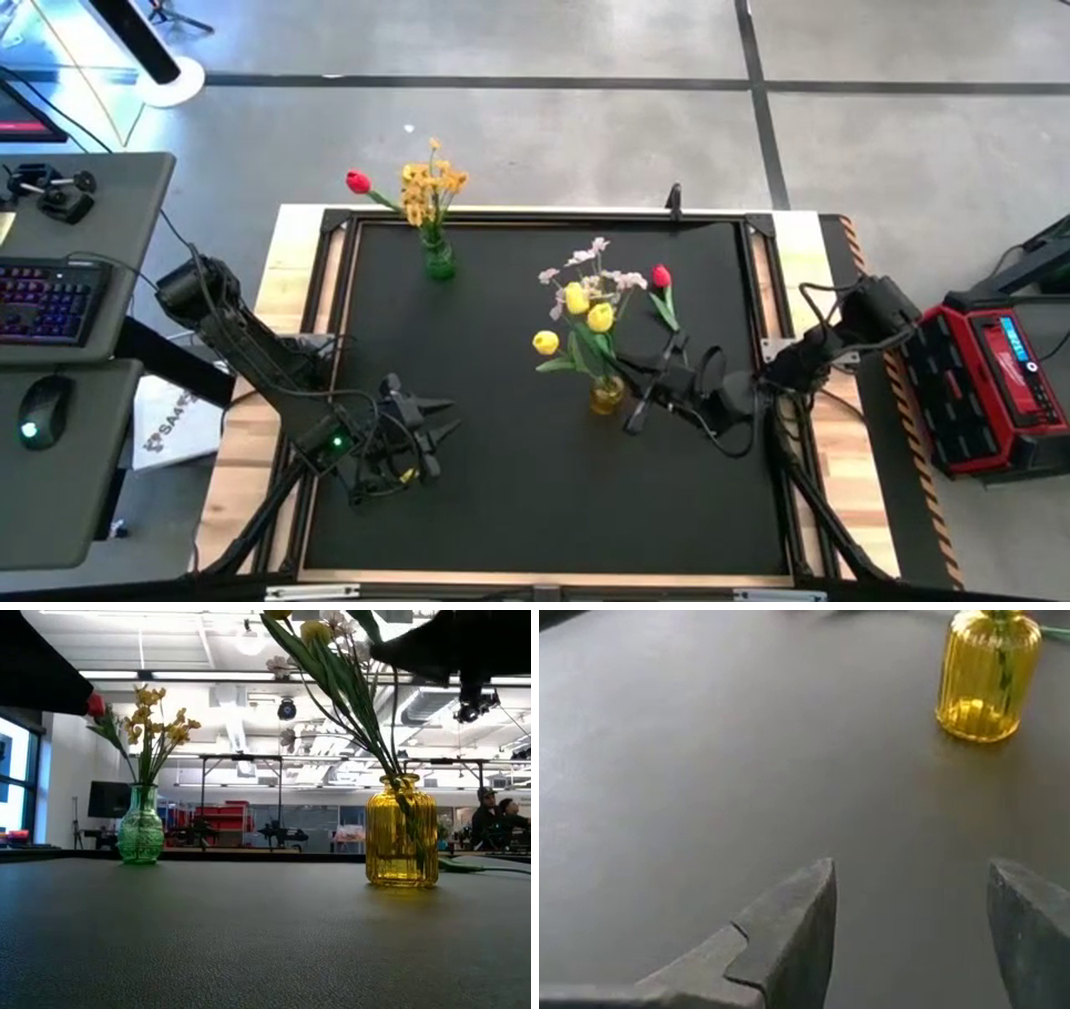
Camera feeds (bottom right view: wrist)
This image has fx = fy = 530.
<question>how far is the yellow vase at <989, 667> in front of gripper along the direction its pointing
Give it in inches. Round it.</question>
<answer>approximately 10 inches</answer>
<question>Gripper pointing at the yellow vase at <989, 667> with under 1.4 inches of offset from its axis?</question>
<answer>nope</answer>
